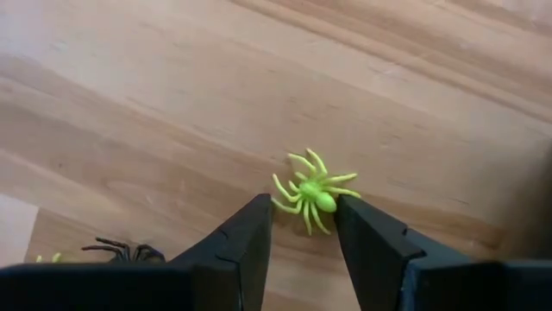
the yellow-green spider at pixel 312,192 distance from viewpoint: 105 millimeters
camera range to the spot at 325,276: 111 millimeters
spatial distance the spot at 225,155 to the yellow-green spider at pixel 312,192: 35 millimeters
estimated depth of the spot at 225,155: 105 millimeters
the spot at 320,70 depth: 101 millimeters
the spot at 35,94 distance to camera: 102 millimeters
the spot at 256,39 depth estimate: 100 millimeters
